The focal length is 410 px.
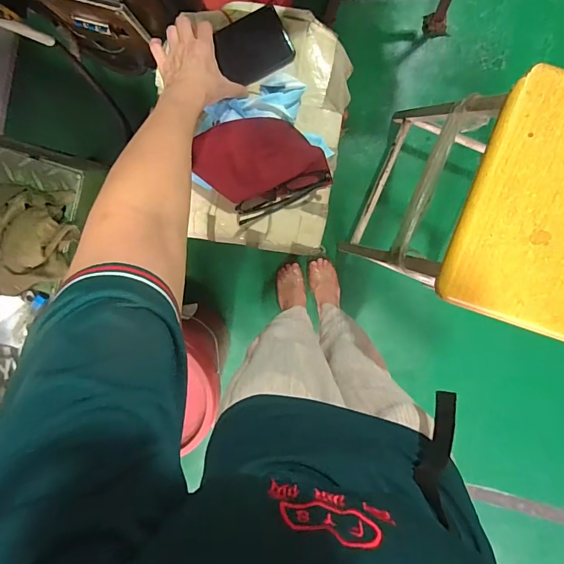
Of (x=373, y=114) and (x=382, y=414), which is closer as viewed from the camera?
(x=382, y=414)

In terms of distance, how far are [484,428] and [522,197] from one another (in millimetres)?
1137

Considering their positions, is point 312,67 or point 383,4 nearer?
point 312,67

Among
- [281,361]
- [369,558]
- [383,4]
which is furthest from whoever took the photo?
[383,4]

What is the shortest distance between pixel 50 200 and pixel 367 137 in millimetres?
916

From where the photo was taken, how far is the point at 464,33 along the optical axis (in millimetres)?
1080

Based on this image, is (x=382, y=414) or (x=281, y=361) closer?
(x=382, y=414)

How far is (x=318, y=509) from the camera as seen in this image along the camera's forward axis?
0.220 m

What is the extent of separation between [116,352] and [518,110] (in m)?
0.523

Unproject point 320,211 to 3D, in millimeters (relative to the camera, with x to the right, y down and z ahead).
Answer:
(51, -98, 546)

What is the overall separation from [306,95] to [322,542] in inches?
18.59

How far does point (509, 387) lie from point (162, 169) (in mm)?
1404

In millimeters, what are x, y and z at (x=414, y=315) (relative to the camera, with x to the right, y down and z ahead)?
(384, 89, 1215)

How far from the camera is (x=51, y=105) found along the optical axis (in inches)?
45.02

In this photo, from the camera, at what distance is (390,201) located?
1.175 m

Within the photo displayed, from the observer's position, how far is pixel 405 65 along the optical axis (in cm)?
110.8

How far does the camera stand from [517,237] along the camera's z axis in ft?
1.667

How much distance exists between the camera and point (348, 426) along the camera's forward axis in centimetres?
48.5

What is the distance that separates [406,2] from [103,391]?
1.291 metres

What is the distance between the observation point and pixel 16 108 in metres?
1.134

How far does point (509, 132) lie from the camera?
1.593 ft

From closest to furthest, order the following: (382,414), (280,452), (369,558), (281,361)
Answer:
(369,558) < (280,452) < (382,414) < (281,361)

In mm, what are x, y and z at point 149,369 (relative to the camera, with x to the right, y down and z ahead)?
(-61, 39, 193)
